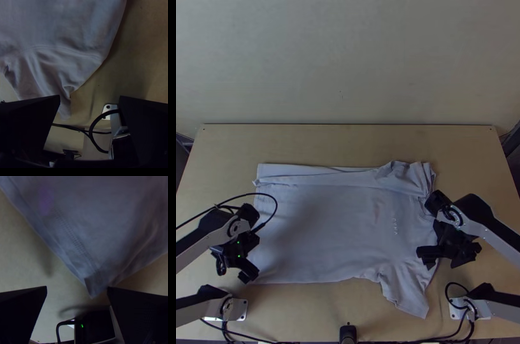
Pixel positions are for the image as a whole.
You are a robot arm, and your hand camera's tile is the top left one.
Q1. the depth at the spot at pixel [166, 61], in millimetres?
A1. 145 mm

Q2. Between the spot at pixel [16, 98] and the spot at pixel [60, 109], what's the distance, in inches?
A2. 5.3 in

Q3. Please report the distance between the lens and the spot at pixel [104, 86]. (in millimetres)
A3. 188 mm

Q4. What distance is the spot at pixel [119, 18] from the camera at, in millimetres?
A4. 115 mm

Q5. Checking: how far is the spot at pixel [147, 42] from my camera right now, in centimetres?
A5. 13.1 cm

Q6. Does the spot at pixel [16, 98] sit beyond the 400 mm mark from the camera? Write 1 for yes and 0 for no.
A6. 0

